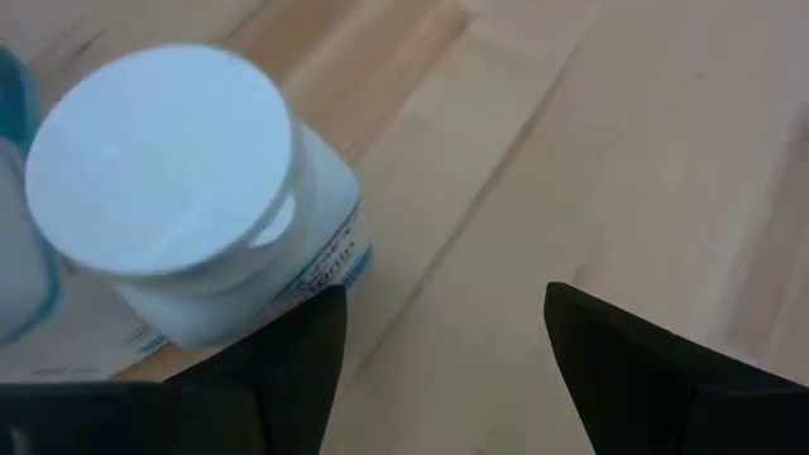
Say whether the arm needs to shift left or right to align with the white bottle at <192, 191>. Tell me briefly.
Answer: Looks like left.
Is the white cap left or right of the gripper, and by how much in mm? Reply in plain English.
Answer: 47mm to the left to line up with the white cap.
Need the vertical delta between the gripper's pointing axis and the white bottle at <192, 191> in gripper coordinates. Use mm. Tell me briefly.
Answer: Should be 41mm up.
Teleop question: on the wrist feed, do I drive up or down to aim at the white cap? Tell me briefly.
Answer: Looks like up.
